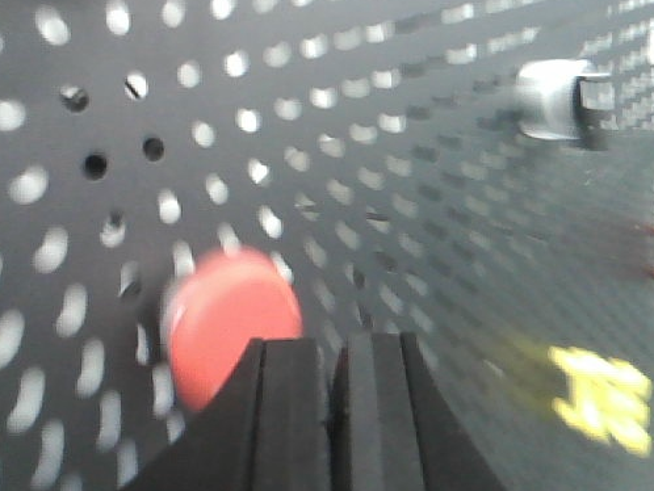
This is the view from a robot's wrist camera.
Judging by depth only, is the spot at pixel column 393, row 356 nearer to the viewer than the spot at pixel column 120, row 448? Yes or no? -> Yes
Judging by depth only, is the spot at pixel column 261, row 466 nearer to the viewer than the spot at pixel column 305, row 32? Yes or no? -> Yes
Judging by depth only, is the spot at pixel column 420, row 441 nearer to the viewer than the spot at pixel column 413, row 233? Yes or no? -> Yes
